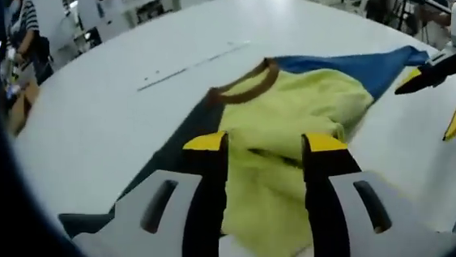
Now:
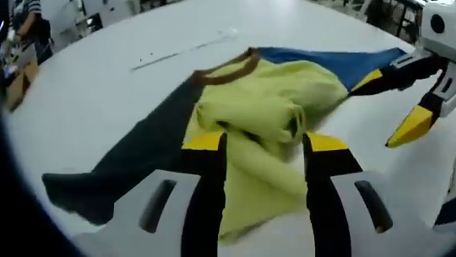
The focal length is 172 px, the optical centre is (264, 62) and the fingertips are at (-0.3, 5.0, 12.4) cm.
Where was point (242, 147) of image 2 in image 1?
[282, 172]
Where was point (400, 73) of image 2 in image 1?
[435, 70]
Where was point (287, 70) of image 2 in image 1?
[309, 80]
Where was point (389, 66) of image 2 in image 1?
[426, 64]
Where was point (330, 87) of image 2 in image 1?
[359, 97]
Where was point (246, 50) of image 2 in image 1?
[262, 61]
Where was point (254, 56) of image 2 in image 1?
[273, 67]
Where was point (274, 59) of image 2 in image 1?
[293, 69]
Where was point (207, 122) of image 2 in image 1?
[239, 151]
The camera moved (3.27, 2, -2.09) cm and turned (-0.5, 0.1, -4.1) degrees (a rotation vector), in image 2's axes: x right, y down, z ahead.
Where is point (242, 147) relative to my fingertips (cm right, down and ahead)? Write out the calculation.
In image 1: (282, 172)
Lens distortion: too large to triangulate
Estimated depth ≈ 16.6 cm
Right of the camera ≈ -2.3 cm
Down from the camera ≈ 9.0 cm
Offset = (right, down, depth) − fingertips = (-2.3, 9.0, 16.6) − (-0.3, 5.0, 12.4) = (-2.0, 4.0, 4.2) cm
Between the fingers? no
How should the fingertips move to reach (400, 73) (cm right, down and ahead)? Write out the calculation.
In image 1: (435, 70)
Lens distortion: too large to triangulate
Estimated depth ≈ 16.9 cm
Right of the camera ≈ 17.5 cm
Down from the camera ≈ 1.5 cm
Offset = (right, down, depth) − fingertips = (17.5, 1.5, 16.9) − (-0.3, 5.0, 12.4) = (17.8, -3.5, 4.5) cm
Between the fingers? no
